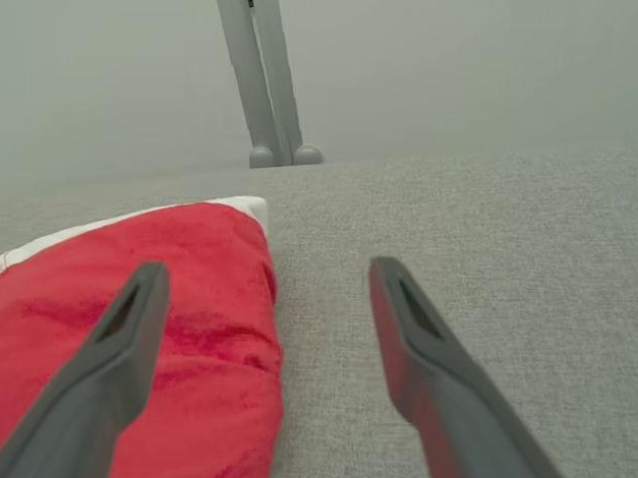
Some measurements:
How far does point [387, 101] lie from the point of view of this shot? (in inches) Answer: I'd estimate 25.9 in.
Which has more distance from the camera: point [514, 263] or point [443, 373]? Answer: Looks like point [514, 263].
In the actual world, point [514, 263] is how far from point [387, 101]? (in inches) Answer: Roughly 17.3 in.
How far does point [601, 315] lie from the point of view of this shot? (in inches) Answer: I'd say 9.0 in.
